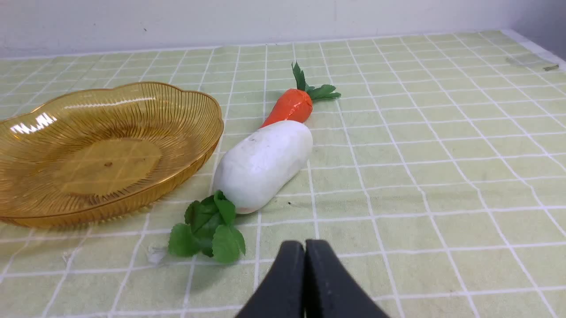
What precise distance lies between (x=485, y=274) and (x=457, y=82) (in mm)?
345

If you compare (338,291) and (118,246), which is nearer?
(338,291)

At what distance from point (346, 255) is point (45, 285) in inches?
8.81

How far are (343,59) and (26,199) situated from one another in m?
0.480

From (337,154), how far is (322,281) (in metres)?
0.338

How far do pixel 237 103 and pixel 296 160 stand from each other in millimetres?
201

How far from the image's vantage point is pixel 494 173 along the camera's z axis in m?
0.382

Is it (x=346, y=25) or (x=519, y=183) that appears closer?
(x=519, y=183)

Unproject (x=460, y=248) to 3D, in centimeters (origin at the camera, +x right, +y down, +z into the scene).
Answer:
(12.8, 6.3, 30.6)

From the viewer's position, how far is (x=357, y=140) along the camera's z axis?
44.3cm

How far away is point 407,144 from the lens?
433 mm

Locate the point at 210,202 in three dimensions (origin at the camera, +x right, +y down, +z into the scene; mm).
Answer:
(-62, 28, 309)

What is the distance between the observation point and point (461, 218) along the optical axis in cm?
33.3

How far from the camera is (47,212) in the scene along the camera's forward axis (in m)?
0.364

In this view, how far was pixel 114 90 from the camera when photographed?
0.495 meters

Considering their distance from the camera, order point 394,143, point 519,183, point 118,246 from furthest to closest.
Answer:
point 394,143, point 519,183, point 118,246

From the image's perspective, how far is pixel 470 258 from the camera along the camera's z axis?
11.72 inches

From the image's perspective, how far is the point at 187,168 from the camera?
1.158 ft

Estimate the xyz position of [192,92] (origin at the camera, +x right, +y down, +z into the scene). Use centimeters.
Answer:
(-11.9, -8.9, 48.3)

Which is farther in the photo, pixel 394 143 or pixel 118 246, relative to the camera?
pixel 394 143

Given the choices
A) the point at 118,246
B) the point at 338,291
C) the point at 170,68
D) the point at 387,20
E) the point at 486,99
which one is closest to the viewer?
the point at 338,291

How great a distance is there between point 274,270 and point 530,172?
36.5 cm

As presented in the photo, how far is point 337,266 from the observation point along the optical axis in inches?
3.79
